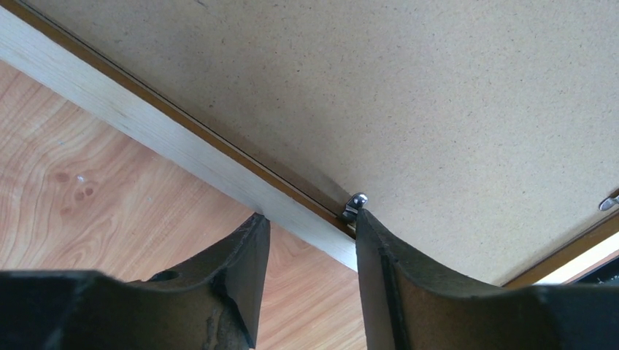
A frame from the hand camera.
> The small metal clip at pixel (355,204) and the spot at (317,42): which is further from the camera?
I think the small metal clip at pixel (355,204).
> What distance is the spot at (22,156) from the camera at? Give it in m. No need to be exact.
Roughly 0.13 m from the viewpoint.
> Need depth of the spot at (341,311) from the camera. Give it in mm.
206 mm from the camera.
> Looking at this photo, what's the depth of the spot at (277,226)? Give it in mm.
163 mm, roughly.
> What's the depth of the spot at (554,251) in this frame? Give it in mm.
Around 186 mm.
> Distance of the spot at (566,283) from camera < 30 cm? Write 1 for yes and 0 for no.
1
